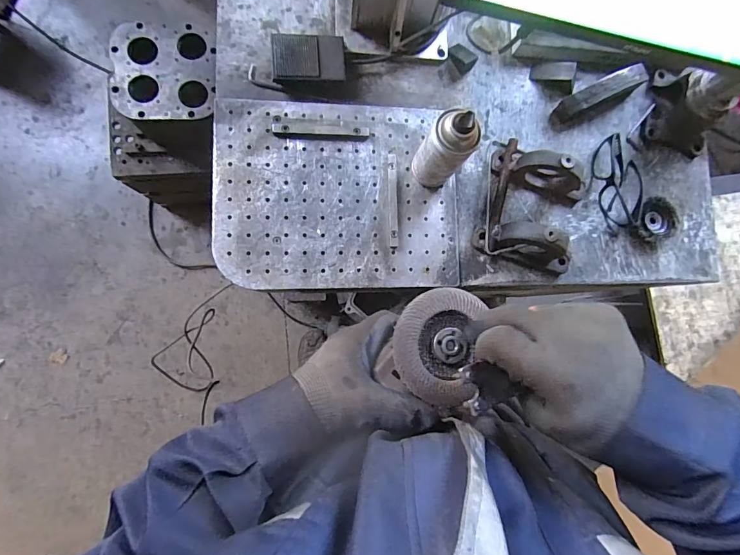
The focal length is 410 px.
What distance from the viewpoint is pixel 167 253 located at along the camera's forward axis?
1347 mm

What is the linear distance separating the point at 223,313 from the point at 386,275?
0.901m

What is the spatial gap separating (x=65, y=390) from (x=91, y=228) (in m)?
0.507

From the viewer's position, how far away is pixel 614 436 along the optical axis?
0.851 feet

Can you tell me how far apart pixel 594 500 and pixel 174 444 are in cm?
32.4

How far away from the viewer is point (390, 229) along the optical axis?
58.6 centimetres

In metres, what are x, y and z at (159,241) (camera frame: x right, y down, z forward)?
(-0.671, -0.118, 1.352)

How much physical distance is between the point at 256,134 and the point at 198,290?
880 mm

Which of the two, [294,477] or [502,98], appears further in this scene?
[502,98]

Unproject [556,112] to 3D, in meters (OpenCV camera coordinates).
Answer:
(0.310, -0.274, 0.653)

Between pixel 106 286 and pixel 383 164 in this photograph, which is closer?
pixel 383 164

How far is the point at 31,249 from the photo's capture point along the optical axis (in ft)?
4.433

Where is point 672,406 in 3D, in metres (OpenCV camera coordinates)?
(0.200, 0.085, 0.260)

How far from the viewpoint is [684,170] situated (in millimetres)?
675

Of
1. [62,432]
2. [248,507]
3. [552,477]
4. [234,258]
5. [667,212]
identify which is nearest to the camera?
[248,507]

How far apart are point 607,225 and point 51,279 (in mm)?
1545

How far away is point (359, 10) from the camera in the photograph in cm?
58.4

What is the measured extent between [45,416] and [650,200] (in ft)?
5.526

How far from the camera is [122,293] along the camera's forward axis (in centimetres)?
133.9

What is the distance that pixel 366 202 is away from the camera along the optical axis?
595mm

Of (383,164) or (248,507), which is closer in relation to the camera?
(248,507)

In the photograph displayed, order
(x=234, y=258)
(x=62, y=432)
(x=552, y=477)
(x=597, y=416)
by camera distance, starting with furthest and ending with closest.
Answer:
(x=62, y=432) > (x=234, y=258) > (x=552, y=477) > (x=597, y=416)

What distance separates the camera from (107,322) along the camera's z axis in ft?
4.356
